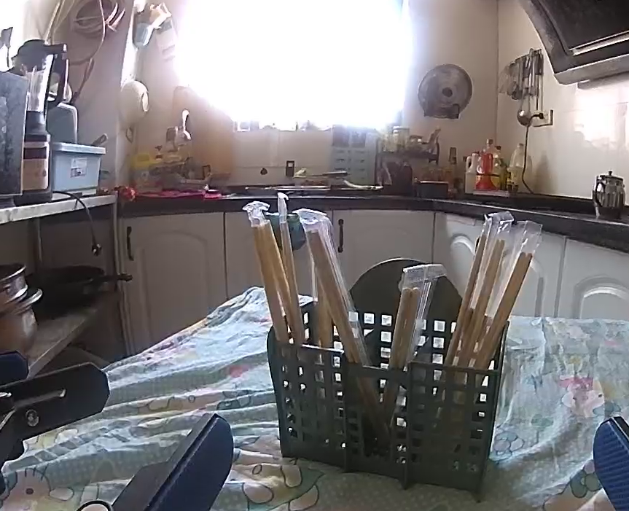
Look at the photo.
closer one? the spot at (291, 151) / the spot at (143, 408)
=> the spot at (143, 408)
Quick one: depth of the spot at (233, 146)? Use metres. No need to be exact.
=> about 2.1m
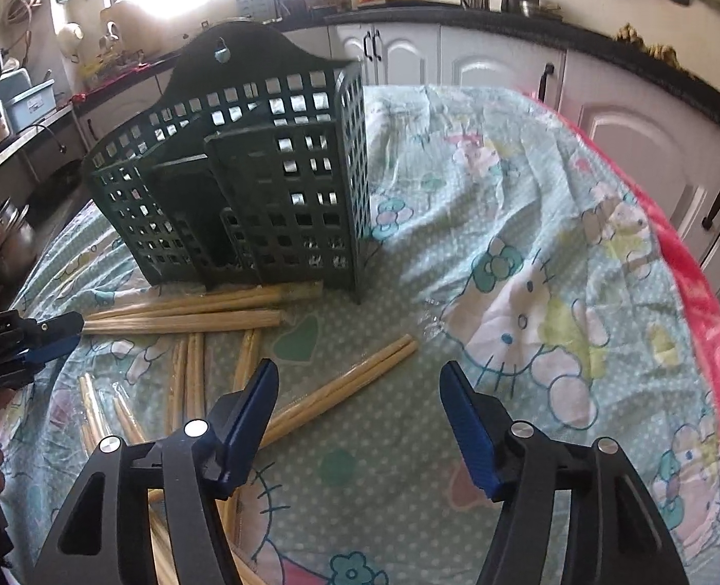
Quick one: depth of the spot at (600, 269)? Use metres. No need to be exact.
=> about 0.2m
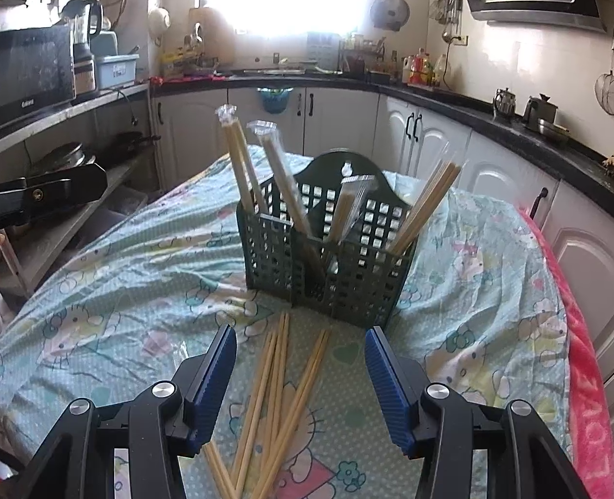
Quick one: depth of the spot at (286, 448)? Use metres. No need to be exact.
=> about 0.2m
